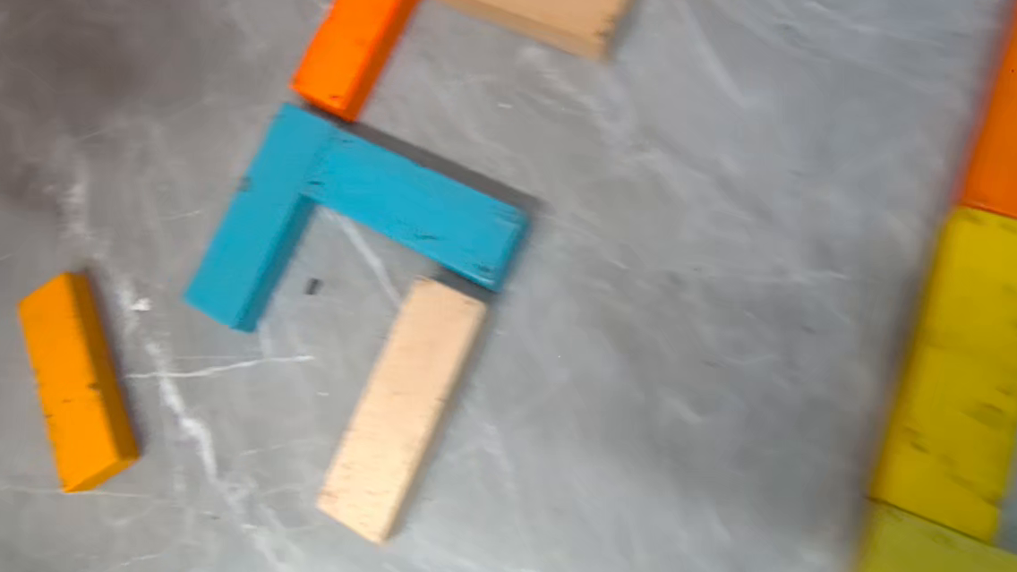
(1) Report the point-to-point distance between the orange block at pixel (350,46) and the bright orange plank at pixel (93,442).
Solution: roughly 18.7 centimetres
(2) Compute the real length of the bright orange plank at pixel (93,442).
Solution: I'd put the bright orange plank at pixel (93,442) at 8.9 centimetres.
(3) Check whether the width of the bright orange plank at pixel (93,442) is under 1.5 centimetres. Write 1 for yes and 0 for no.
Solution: 0
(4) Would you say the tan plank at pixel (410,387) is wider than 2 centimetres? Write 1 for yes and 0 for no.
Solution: 1
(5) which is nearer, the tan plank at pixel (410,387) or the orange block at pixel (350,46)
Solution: It looks like the tan plank is nearer.
